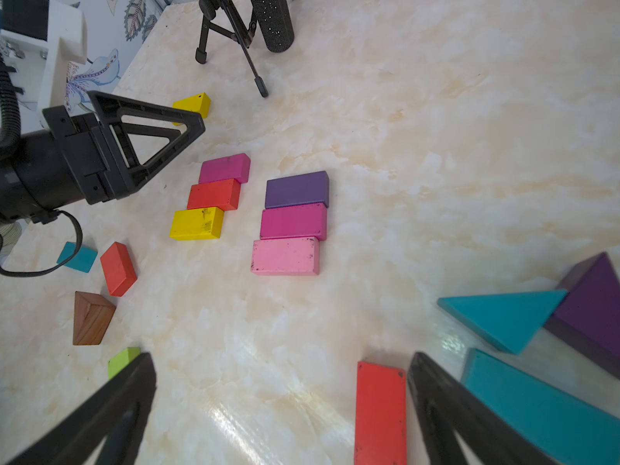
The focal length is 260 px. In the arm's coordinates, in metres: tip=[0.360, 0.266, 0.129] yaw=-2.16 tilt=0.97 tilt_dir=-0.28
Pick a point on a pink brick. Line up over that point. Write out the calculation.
Pink brick: at (283, 257)
Spot straight below the gripper: (346, 363)
Offset right in the image ≈ -0.044 m
Offset up in the image ≈ 0.076 m
Image right, in the arm's axes = (cos(yaw), sin(yaw)) = (cos(-2.16), sin(-2.16)) = (-0.556, -0.831)
Image up, in the arm's axes = (-sin(yaw), cos(yaw)) = (0.831, -0.556)
Move = offset right * image right + offset up * image up = -0.044 * (-0.556, -0.831) + 0.076 * (0.831, -0.556) = (0.088, -0.006) m
Goal = tip + move = (0.360, 0.266) + (0.088, -0.006) = (0.448, 0.260) m
Length of the move = sqrt(0.088^2 + (-0.006)^2) = 0.088 m
Lined up already (within 0.02 m)? 0.088 >= 0.02, so no
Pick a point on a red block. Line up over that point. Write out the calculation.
Red block: at (381, 381)
Spot straight below the gripper: (346, 363)
Offset right in the image ≈ 0.024 m
Offset up in the image ≈ -0.009 m
Image right, in the arm's axes = (cos(yaw), sin(yaw)) = (cos(-2.16), sin(-2.16)) = (-0.556, -0.831)
Image up, in the arm's axes = (-sin(yaw), cos(yaw)) = (0.831, -0.556)
Move = offset right * image right + offset up * image up = 0.024 * (-0.556, -0.831) + (-0.009) * (0.831, -0.556) = (-0.021, -0.015) m
Goal = tip + move = (0.360, 0.266) + (-0.021, -0.015) = (0.339, 0.251) m
Length of the move = sqrt((-0.021)^2 + (-0.015)^2) = 0.026 m
Lined up already (within 0.02 m)? 0.026 >= 0.02, so no
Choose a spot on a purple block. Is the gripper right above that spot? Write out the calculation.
Purple block: at (301, 189)
Spot straight below the gripper: (346, 363)
Offset right in the image ≈ -0.025 m
Offset up in the image ≈ 0.135 m
Image right, in the arm's axes = (cos(yaw), sin(yaw)) = (cos(-2.16), sin(-2.16)) = (-0.556, -0.831)
Image up, in the arm's axes = (-sin(yaw), cos(yaw)) = (0.831, -0.556)
Move = offset right * image right + offset up * image up = -0.025 * (-0.556, -0.831) + 0.135 * (0.831, -0.556) = (0.126, -0.054) m
Goal = tip + move = (0.360, 0.266) + (0.126, -0.054) = (0.486, 0.212) m
Length of the move = sqrt(0.126^2 + (-0.054)^2) = 0.137 m
Lined up (within 0.02 m)? 0.137 >= 0.02, so no
